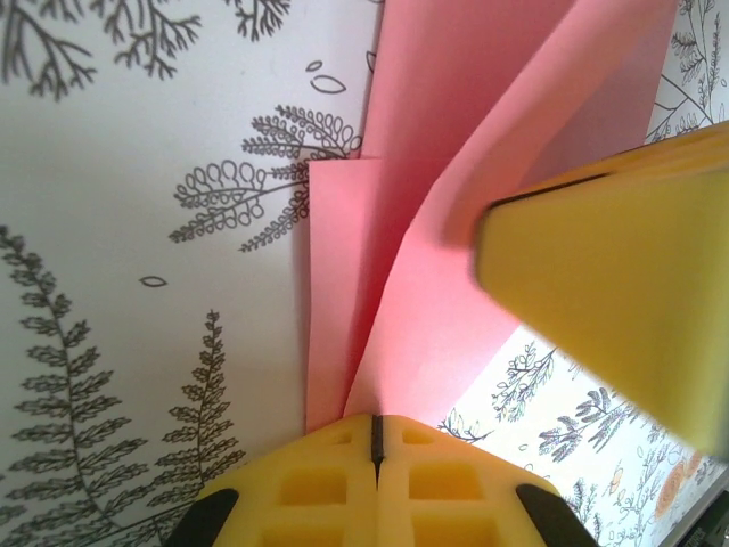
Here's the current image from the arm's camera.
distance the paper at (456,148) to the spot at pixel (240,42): 4.5 cm
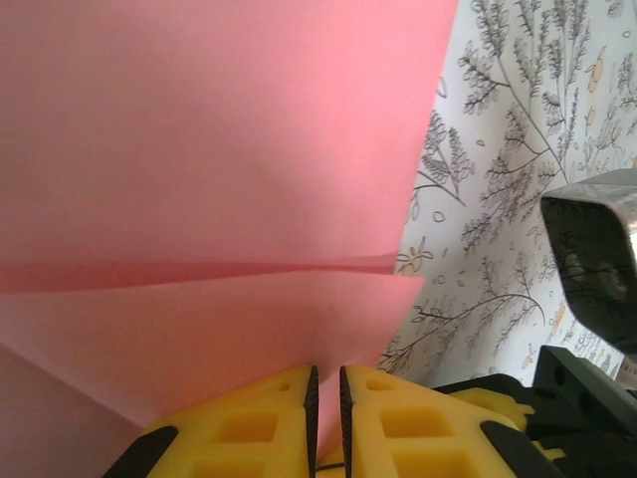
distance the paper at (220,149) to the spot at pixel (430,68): 6.0 cm
